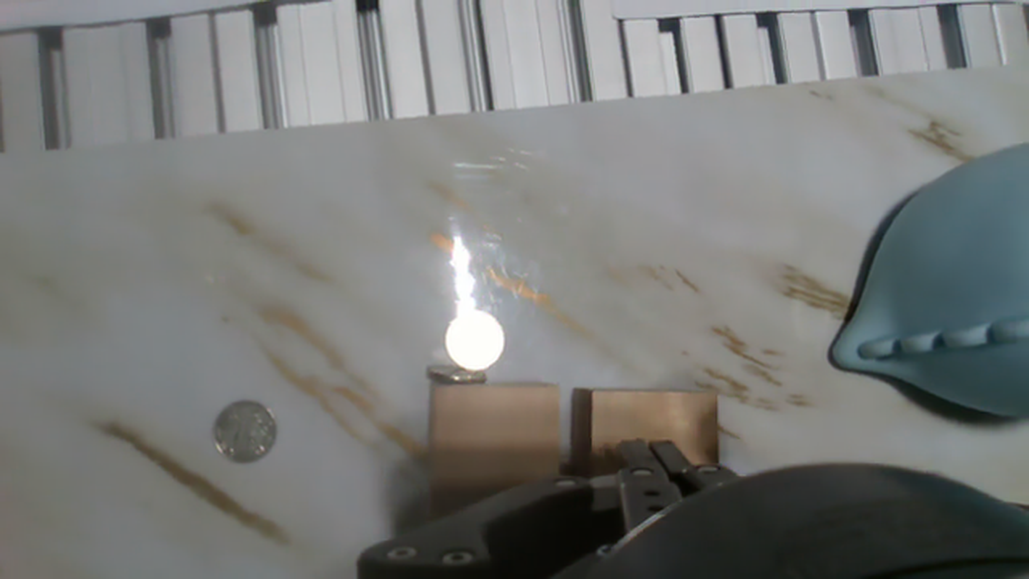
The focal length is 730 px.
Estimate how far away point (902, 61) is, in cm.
34.6
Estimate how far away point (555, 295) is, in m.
0.32
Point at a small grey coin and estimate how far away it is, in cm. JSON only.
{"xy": [245, 425], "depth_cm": 30.1}
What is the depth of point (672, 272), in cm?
32.5
